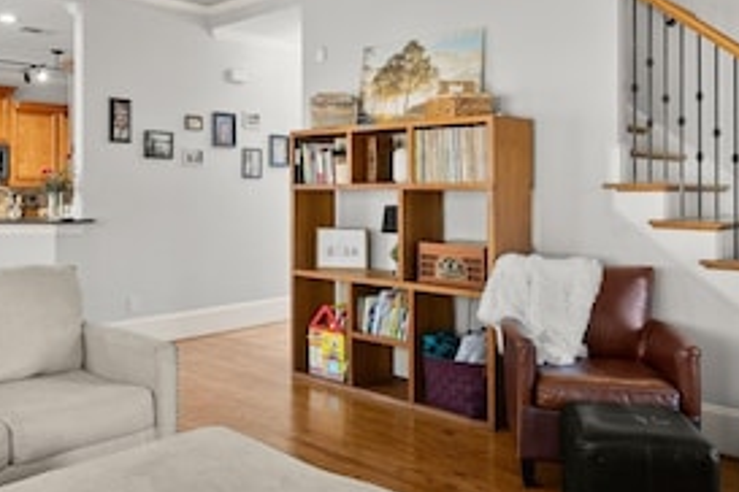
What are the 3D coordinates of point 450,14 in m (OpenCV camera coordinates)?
(0.46, -1.40, 4.44)

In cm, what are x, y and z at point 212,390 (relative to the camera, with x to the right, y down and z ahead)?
(-98, 87, 447)

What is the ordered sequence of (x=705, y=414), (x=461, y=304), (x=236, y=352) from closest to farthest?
(x=705, y=414), (x=461, y=304), (x=236, y=352)

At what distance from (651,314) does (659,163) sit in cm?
110

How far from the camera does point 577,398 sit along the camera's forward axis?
3.17m

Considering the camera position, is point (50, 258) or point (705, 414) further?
point (50, 258)

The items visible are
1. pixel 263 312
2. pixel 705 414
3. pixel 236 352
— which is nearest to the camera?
pixel 705 414

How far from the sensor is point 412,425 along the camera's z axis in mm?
4041

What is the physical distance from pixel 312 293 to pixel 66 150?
461 cm

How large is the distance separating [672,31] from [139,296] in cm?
401

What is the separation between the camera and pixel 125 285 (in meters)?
5.40

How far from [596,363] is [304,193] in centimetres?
225

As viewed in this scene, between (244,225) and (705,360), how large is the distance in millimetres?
3758

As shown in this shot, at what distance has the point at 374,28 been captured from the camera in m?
4.77

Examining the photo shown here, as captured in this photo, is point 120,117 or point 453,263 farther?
point 120,117

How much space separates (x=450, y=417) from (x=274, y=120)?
3444 millimetres

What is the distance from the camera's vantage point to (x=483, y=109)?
4.12 metres

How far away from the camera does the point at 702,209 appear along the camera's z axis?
4391 millimetres

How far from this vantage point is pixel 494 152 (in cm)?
396

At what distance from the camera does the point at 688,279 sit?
3.81 m

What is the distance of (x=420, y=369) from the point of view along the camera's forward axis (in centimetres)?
435

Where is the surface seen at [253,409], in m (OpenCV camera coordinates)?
(-0.68, 0.91, 4.17)

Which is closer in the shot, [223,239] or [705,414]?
[705,414]
